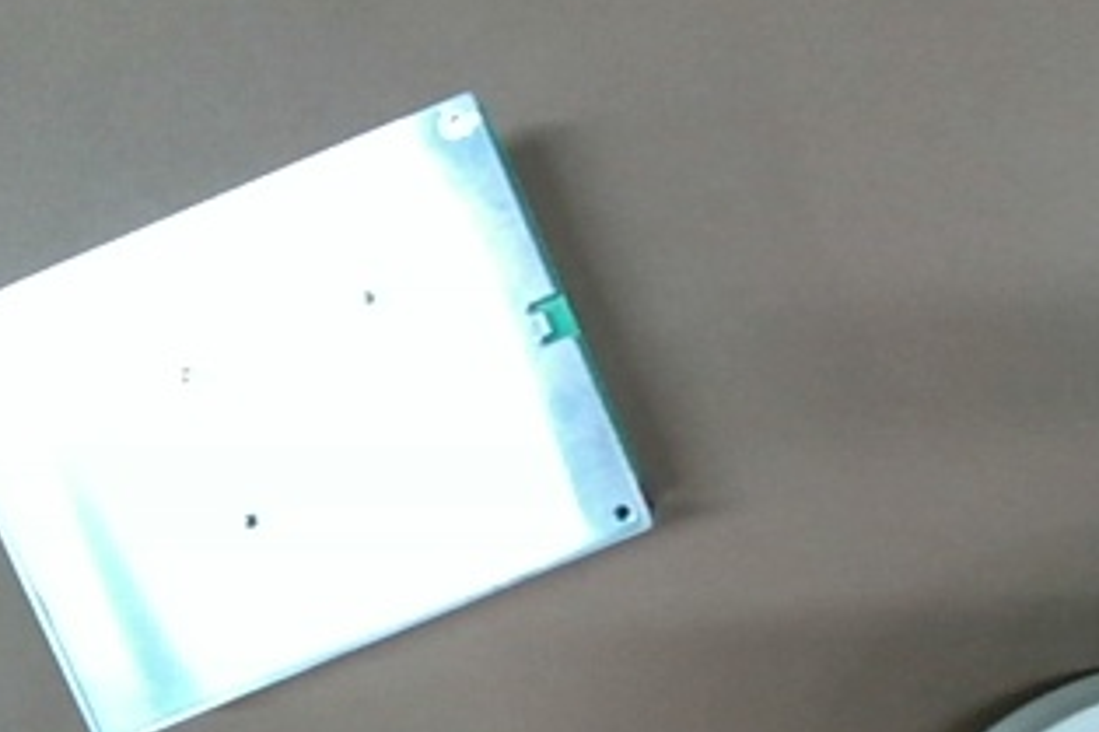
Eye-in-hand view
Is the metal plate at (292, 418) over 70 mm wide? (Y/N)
Y
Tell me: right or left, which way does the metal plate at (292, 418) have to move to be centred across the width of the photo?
right
